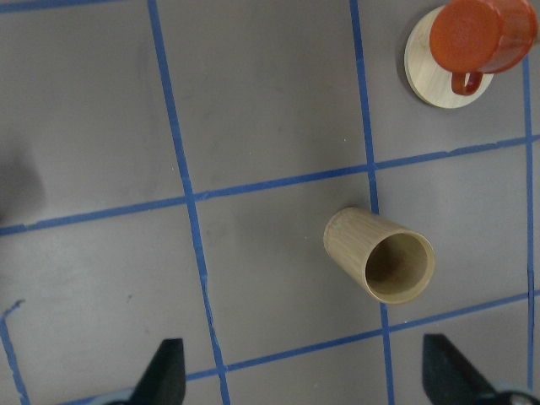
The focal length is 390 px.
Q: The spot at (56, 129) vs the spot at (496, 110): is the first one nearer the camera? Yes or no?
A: Yes.
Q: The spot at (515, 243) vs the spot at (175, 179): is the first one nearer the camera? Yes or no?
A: No.
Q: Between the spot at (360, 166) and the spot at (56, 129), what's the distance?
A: Looks like 37.0 cm.
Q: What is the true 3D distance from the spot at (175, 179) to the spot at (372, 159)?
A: It comes to 25.4 cm.
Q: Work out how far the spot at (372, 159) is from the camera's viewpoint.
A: It's roughly 51.7 cm from the lens.
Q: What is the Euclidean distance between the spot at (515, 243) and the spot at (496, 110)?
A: Approximately 19.8 cm.
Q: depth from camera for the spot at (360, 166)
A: I'd say 51.6 cm.
